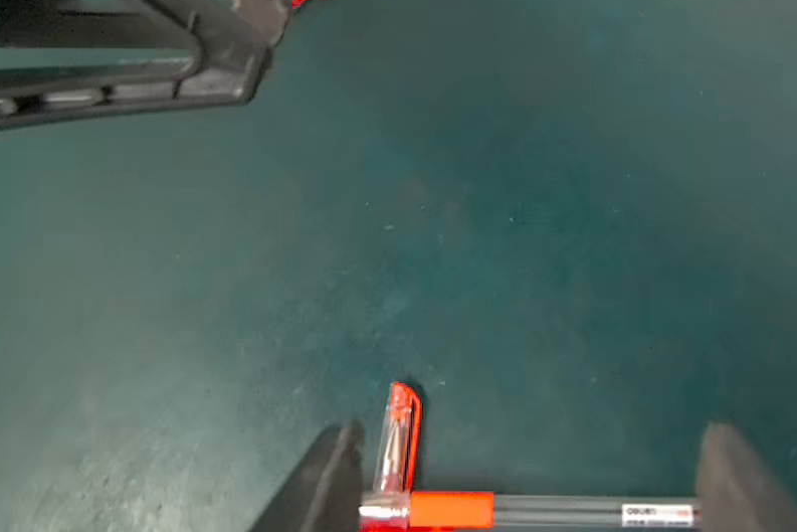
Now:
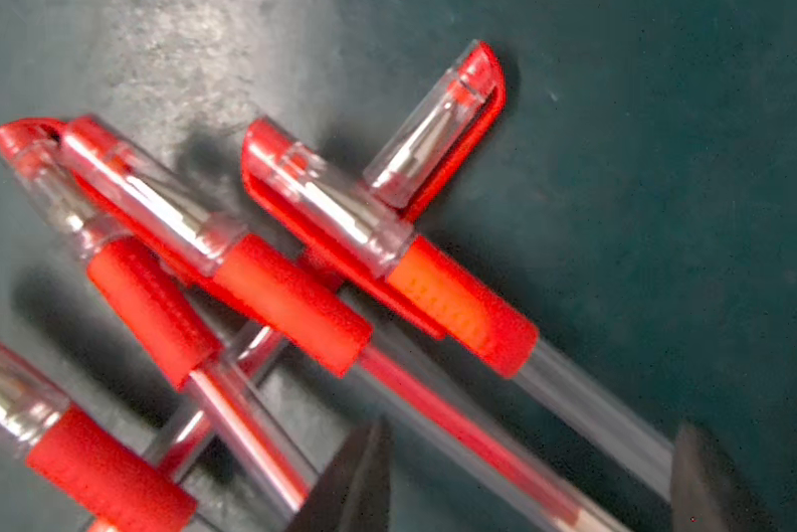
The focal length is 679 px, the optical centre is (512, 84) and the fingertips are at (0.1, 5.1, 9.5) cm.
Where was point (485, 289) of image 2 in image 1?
[458, 493]
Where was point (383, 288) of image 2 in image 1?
[409, 530]
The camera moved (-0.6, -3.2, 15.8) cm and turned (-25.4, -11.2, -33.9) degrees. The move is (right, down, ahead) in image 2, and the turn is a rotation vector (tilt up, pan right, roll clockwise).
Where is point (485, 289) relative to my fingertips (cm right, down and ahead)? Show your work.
Same point in image 1: (458, 493)
Lens distortion: small, but non-square pixels can throw off triangulation
Estimated depth ≈ 13.6 cm
Right of the camera ≈ -0.5 cm
Down from the camera ≈ 3.8 cm
From the fingertips = (right, down, depth) − fingertips = (-0.5, 3.8, 13.6) − (0.1, 5.1, 9.5) = (-0.6, -1.3, 4.1) cm
If I closed now, would that point be between the fingertips? no
